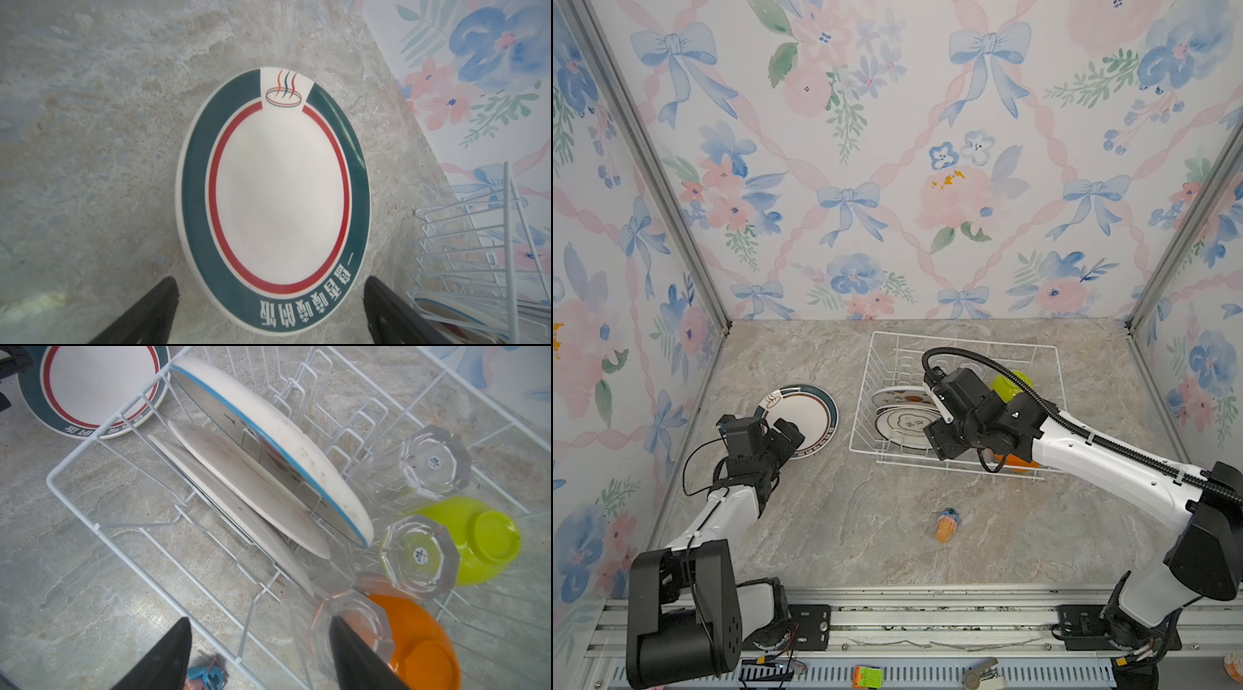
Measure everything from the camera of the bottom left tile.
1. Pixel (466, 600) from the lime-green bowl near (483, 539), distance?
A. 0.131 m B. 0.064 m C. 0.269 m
A. 0.131 m
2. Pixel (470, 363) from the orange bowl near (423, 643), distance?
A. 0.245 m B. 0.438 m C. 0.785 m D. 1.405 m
B. 0.438 m
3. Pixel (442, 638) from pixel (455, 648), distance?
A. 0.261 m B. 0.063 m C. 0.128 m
C. 0.128 m
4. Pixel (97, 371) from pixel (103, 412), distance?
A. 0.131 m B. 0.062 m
B. 0.062 m
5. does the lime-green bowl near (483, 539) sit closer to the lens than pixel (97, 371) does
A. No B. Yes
B. Yes
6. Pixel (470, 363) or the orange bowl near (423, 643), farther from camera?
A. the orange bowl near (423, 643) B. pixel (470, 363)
B. pixel (470, 363)
